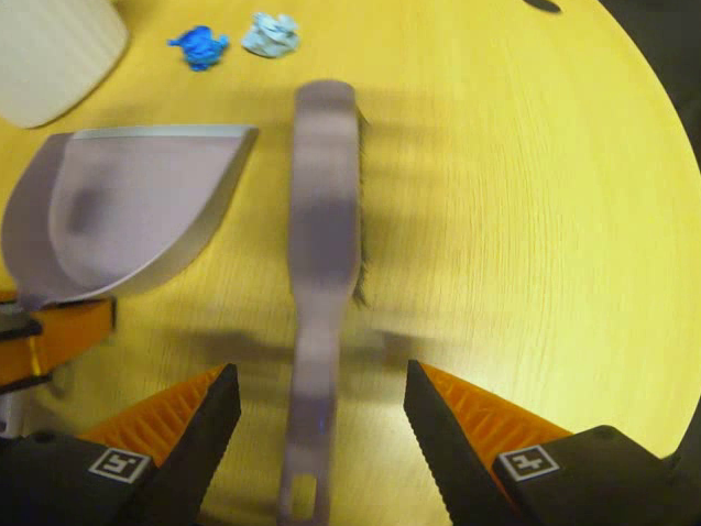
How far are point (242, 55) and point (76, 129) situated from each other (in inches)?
6.23

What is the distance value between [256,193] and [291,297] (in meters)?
0.072

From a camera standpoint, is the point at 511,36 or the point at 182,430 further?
the point at 511,36

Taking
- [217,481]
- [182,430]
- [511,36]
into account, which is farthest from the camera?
[511,36]

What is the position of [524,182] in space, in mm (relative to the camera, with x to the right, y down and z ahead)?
(111, -55, 197)

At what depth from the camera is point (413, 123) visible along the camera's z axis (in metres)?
0.205

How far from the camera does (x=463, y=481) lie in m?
0.076

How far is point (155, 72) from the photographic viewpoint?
0.217 m

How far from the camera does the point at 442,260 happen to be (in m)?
0.188

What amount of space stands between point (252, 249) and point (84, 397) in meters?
0.169

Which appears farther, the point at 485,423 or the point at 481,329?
the point at 481,329

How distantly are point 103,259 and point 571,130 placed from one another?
34.2cm

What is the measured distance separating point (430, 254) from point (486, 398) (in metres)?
0.098

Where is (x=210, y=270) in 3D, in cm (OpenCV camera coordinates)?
(-7.8, 0.5, 18.7)

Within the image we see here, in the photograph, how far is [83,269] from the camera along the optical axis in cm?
18.2

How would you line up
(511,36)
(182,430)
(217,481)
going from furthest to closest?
(511,36)
(217,481)
(182,430)

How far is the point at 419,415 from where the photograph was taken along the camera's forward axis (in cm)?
12.6

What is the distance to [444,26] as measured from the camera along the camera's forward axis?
227mm

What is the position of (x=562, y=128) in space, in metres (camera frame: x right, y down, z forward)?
(0.160, -0.107, 0.206)

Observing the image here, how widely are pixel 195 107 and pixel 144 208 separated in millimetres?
90

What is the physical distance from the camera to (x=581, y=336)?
0.181 meters

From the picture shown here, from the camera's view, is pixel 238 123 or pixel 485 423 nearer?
pixel 485 423

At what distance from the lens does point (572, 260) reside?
189 mm
